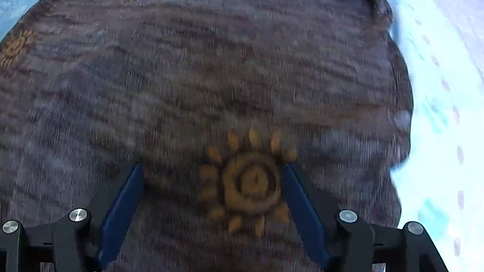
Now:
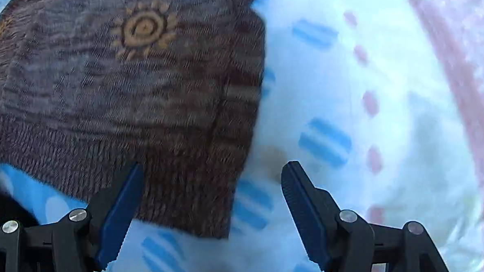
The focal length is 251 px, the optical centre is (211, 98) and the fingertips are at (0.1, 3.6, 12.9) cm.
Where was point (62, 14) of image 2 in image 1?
[110, 83]
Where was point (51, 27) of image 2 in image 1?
[92, 102]
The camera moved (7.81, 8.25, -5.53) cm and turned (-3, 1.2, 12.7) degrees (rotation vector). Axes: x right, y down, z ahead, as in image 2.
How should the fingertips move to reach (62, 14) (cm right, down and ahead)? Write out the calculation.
In image 1: (110, 83)
Lens distortion: too large to triangulate
Estimated depth ~ 21.1 cm
Right of the camera ~ -15.1 cm
Down from the camera ~ -8.5 cm
From the fingertips = (right, down, depth) - fingertips = (-15.1, -8.5, 21.1) - (0.1, 3.6, 12.9) = (-15.2, -12.1, 8.2) cm
Between the fingers? no
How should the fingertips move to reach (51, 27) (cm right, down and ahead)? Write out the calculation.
In image 1: (92, 102)
Lens distortion: too large to triangulate
Estimated depth ~ 20.3 cm
Right of the camera ~ -15.7 cm
Down from the camera ~ -7.0 cm
From the fingertips = (right, down, depth) - fingertips = (-15.7, -7.0, 20.3) - (0.1, 3.6, 12.9) = (-15.8, -10.6, 7.4) cm
Between the fingers? no
